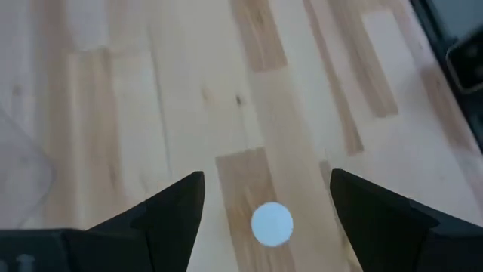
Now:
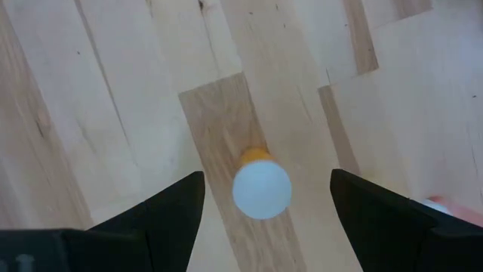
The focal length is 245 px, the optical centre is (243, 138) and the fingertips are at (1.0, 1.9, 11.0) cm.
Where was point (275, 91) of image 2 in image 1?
[286, 161]
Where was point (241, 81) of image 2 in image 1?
[262, 153]
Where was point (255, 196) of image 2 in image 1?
[267, 228]
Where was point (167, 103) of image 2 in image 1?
[207, 164]
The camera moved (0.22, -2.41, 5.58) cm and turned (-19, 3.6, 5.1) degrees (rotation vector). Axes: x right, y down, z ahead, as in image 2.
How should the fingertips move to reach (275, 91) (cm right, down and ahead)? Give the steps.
Same point in image 1: (286, 161)
Lens distortion: small, but the point shifts too little to triangulate reliably
Estimated depth ≈ 16.8 cm
Right of the camera = (x - centre x) × depth / focal length = (275 - 243) × 16.8 / 245 = 2.2 cm
Down from the camera = (y - centre y) × depth / focal length = (91 - 138) × 16.8 / 245 = -3.2 cm
Offset = (right, down, depth) - fingertips = (2.2, -3.2, 16.8) - (1.0, 1.9, 11.0) = (1.2, -5.1, 5.8) cm
Between the fingers? no
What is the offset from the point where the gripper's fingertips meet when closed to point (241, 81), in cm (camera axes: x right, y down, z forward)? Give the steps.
Same point in image 1: (262, 153)
Lens distortion: small
Without the rotation = (262, 153) rotated by (19, -3.6, -5.1) degrees = (244, 69)
Shift in y = 69 - 81 = -12 px
Pixels from centre = 69 - 138 = -69 px
Depth = (focal length × move down - pixels from centre × move ahead) / shift = (245 × (-2.41) - (-69) × 5.58) / (-12) = (-590.45 - (-385.02)) / (-12) = -205.43 / (-12) = 17.1 cm
Right of the camera = (x - centre x) × depth / focal length = (241 - 243) × 17.1 / 245 = -0.1 cm
Down from the camera = (y - centre y) × depth / focal length = (81 - 138) × 17.1 / 245 = -4.0 cm
Offset = (right, down, depth) - fingertips = (-0.1, -4.0, 17.1) - (1.0, 1.9, 11.0) = (-1.1, -5.9, 6.1) cm
Between the fingers? no
